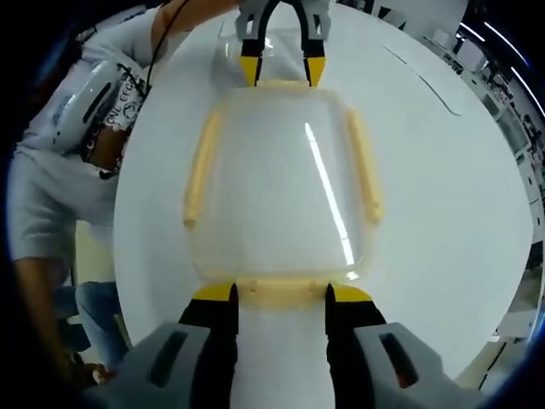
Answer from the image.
Operator: Check: the spot at (x=345, y=184) nearer than 82 mm to camera? Reply YES or NO.
Robot: NO.
Operator: Check: the spot at (x=363, y=123) nearer than 230 mm to camera? Reply YES or NO.
Robot: YES.
Operator: Check: the spot at (x=285, y=223) nearer than 90 mm to camera? Reply YES or NO.
Robot: NO.
Operator: Check: the spot at (x=416, y=249) nearer than 300 mm to camera? Reply YES or NO.
Robot: YES.
Operator: Check: the spot at (x=266, y=336) nearer than 200 mm to camera? Reply YES or NO.
Robot: YES.
Operator: Check: the spot at (x=421, y=165) nearer than 280 mm to camera? Reply YES or NO.
Robot: YES.
